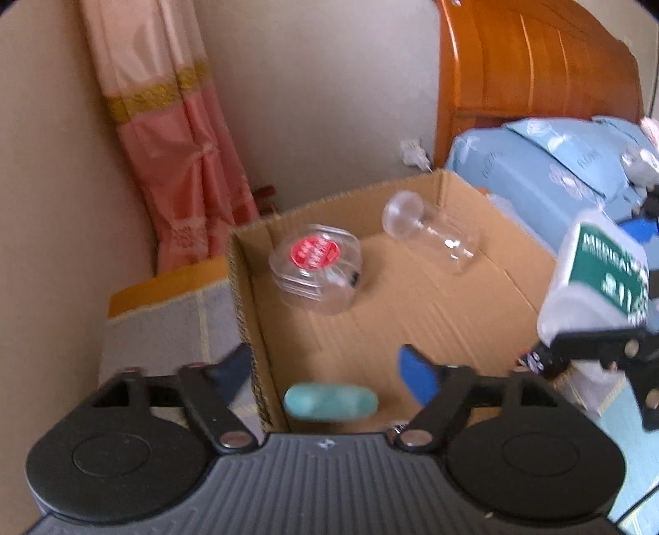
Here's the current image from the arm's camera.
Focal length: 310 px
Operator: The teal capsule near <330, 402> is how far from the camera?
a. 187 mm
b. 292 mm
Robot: a
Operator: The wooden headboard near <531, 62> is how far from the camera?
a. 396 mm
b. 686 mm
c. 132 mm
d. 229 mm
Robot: b
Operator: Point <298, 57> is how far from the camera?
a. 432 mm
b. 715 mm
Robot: b
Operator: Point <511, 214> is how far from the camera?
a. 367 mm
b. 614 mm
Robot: a
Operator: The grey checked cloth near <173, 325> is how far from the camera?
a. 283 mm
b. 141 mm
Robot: a
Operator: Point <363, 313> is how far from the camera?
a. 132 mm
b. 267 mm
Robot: b
